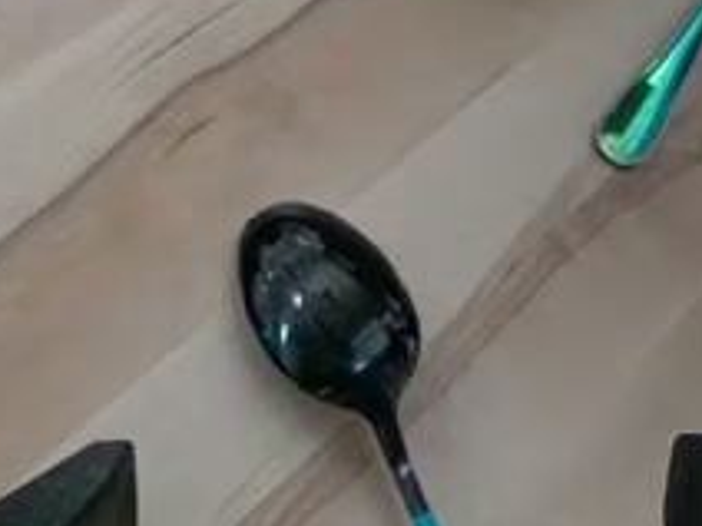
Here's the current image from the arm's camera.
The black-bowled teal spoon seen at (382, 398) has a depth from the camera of 27 centimeters.
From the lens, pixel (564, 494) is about 29 centimeters away.
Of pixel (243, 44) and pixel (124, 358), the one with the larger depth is pixel (243, 44).
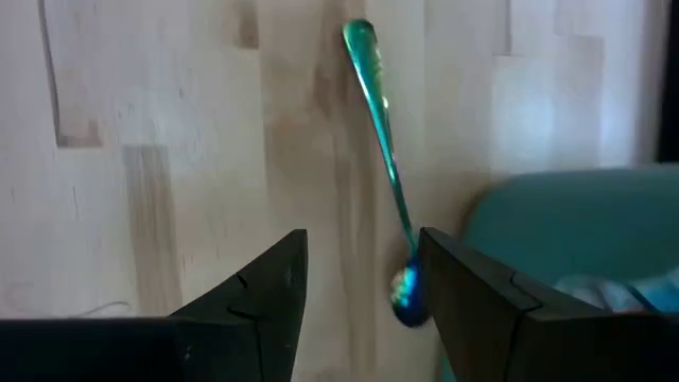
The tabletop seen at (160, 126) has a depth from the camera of 16 centimeters.
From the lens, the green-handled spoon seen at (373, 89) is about 18 centimeters away.
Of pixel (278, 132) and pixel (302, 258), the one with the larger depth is pixel (278, 132).
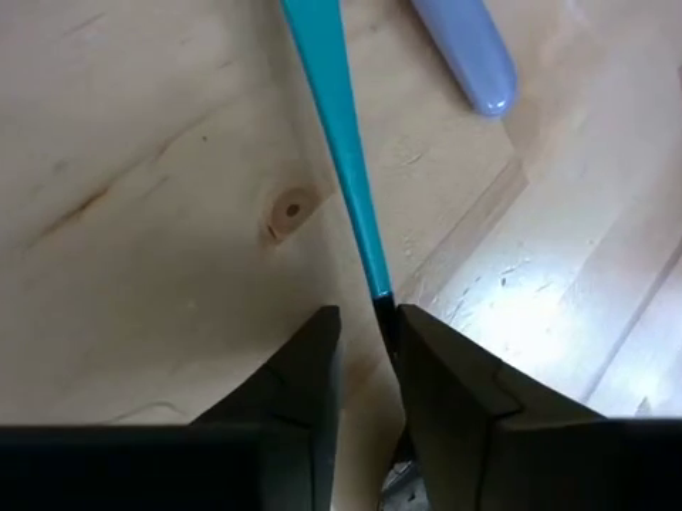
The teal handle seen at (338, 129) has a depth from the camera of 9 centimeters.
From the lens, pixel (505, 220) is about 13 centimeters away.
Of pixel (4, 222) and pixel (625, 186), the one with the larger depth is pixel (625, 186).
